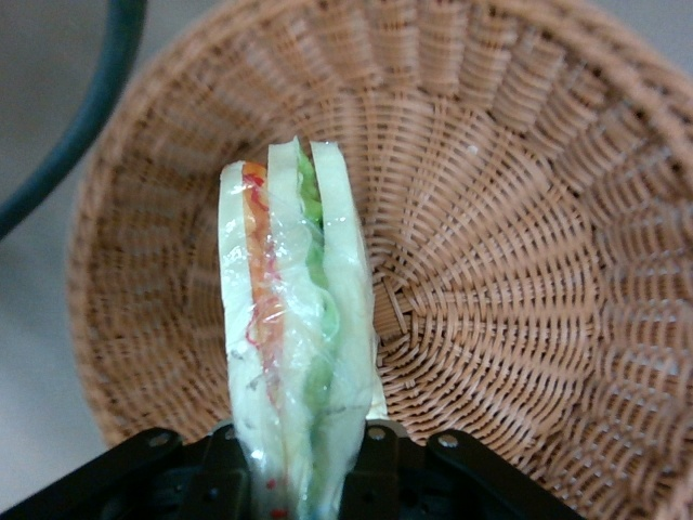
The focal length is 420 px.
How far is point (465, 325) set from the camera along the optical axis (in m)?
0.205

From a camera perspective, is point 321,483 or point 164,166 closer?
point 321,483

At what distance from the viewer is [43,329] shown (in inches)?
10.96

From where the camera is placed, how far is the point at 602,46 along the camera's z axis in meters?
0.142

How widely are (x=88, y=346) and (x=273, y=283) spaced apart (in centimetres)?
14.4

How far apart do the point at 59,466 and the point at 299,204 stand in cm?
29.4

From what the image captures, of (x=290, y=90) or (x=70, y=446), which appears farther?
(x=70, y=446)

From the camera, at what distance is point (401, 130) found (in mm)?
201

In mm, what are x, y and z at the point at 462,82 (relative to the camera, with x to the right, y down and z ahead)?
(50, -81, 185)

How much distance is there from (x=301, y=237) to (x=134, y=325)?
0.472 ft

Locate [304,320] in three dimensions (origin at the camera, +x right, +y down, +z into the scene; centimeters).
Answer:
(-1.2, 1.5, 11.5)

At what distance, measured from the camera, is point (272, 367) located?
11.0 cm

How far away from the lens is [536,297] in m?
0.196

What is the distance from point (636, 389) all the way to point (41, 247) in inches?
13.39

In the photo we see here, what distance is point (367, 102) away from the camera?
20.1 cm

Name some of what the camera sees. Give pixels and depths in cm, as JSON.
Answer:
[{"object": "reddish-brown wicker basket", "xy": [510, 250], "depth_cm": 19.6}, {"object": "sandwich", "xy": [293, 324], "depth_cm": 11.4}]

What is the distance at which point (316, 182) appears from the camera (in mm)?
141

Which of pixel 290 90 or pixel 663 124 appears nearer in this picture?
pixel 663 124
